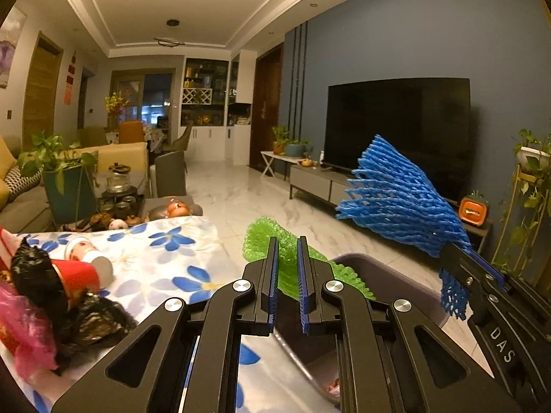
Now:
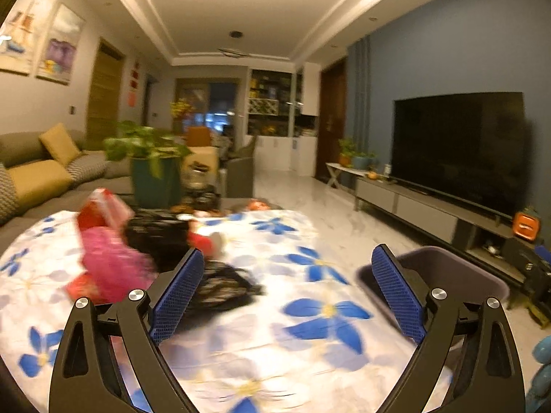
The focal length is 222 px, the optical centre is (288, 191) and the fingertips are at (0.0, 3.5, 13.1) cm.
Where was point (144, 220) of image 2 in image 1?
[20, 260]
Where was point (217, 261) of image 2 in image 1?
[95, 293]
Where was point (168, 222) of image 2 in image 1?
[32, 264]
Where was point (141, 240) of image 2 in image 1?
[20, 280]
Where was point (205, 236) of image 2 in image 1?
[89, 263]
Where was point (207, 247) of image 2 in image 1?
[88, 277]
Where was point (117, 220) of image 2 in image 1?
[10, 255]
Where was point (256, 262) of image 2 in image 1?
[140, 289]
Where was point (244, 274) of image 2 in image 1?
[121, 309]
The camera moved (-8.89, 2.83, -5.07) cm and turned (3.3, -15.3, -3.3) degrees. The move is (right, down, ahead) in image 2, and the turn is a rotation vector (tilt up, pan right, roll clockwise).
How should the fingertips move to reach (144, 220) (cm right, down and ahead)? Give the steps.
Same point in image 1: (20, 260)
Lens distortion: too large to triangulate
Depth by eye ~ 18.5 cm
Right of the camera ~ -14.4 cm
Down from the camera ~ 2.9 cm
Offset = (right, down, depth) - fingertips = (-14.4, 2.9, 18.5) - (0.0, 3.5, 13.1) = (-14.4, -0.6, 5.4) cm
Between the fingers? no
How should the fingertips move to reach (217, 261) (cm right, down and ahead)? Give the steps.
Same point in image 1: (95, 293)
Lens distortion: too large to triangulate
Depth by eye ~ 24.1 cm
Right of the camera ~ -8.4 cm
Down from the camera ~ 8.2 cm
Offset = (right, down, depth) - fingertips = (-8.4, 8.2, 24.1) - (0.0, 3.5, 13.1) = (-8.4, 4.7, 11.0) cm
Between the fingers? no
